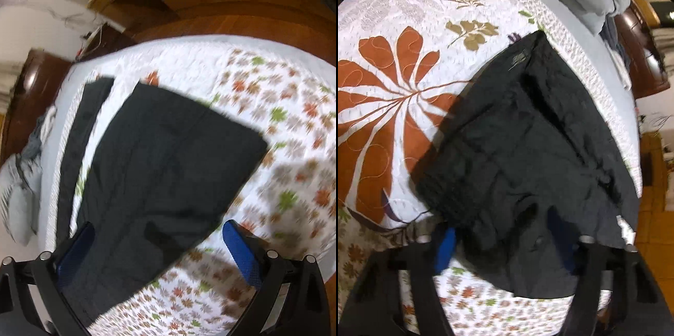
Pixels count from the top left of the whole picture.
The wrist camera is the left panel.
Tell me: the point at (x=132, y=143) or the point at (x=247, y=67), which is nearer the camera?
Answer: The point at (x=247, y=67)
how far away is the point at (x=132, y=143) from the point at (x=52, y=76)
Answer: 70 inches
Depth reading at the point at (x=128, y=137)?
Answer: 8 inches
